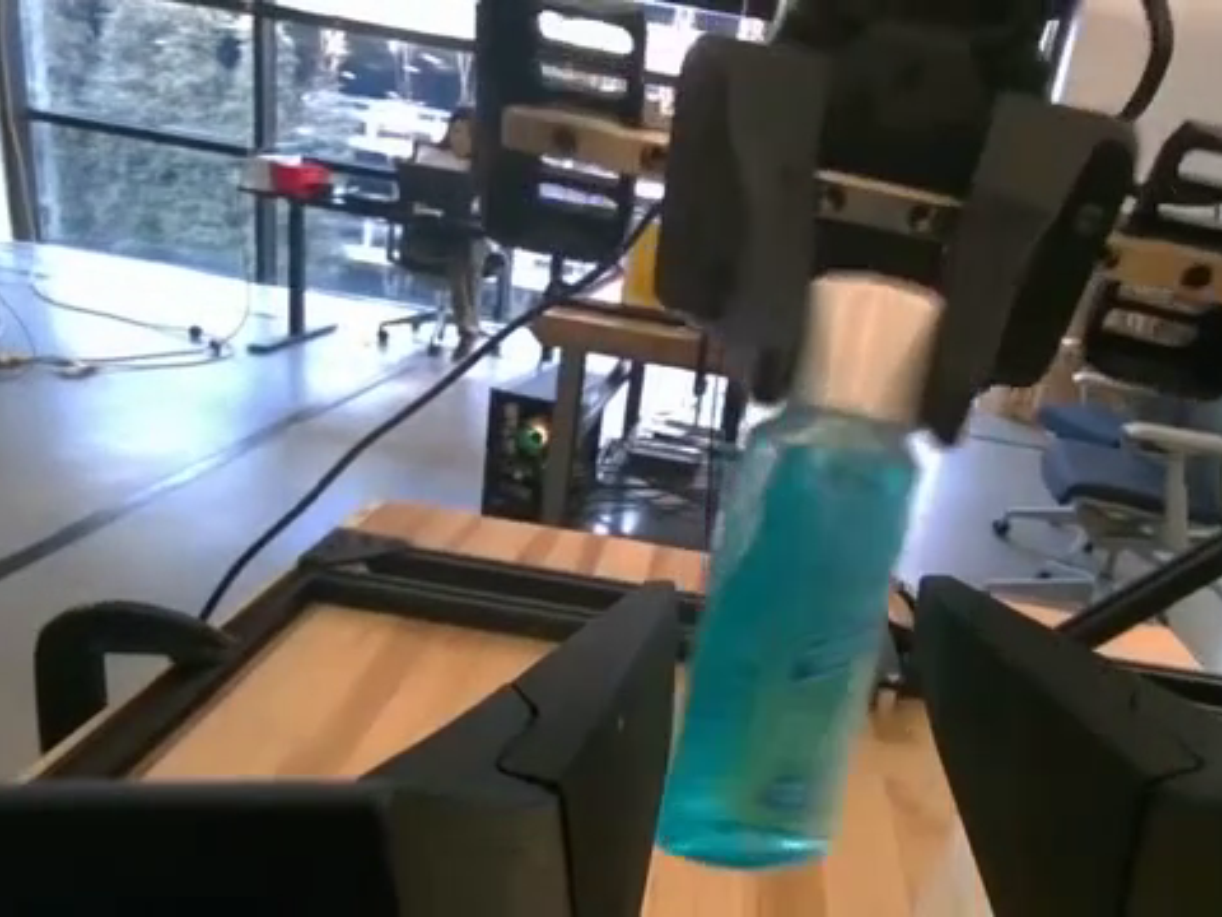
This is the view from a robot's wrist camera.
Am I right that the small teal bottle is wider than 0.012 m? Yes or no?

Yes.

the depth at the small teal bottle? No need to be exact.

The camera is 0.11 m from the small teal bottle.

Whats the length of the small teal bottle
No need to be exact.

Roughly 0.09 m at its longest.

